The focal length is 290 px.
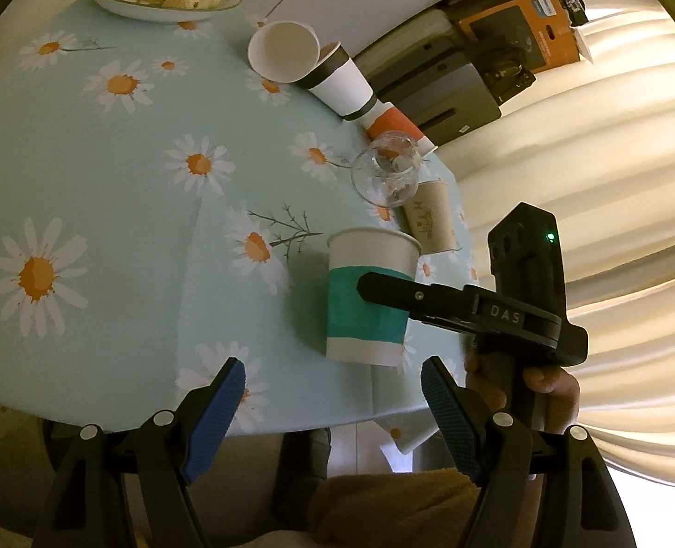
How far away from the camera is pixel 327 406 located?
0.20m

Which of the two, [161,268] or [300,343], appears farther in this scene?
[300,343]

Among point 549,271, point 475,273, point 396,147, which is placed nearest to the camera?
point 549,271

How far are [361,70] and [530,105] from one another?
2.706 ft

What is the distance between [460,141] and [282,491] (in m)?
1.43

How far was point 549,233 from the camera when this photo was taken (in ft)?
0.53

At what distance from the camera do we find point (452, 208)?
555 millimetres

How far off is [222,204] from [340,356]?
134mm

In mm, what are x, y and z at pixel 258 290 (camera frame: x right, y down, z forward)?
(-54, 11, 190)

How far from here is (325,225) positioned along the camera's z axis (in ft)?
0.84

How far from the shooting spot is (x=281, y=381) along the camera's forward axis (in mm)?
181

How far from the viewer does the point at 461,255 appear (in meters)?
0.52

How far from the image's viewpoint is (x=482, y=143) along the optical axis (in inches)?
42.04

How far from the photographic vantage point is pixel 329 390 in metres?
0.21

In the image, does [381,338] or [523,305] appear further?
[381,338]

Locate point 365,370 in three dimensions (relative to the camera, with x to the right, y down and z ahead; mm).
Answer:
(25, 85, 242)

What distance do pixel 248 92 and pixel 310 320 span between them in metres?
0.23

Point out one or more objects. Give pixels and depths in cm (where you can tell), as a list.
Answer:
- orange cup (393, 125): 33.7 cm
- glass (387, 172)
- black-banded cup (343, 88): 28.1 cm
- daisy tablecloth (124, 208): 13.4 cm
- white cup (283, 51): 23.3 cm
- beige cup (432, 219): 33.4 cm
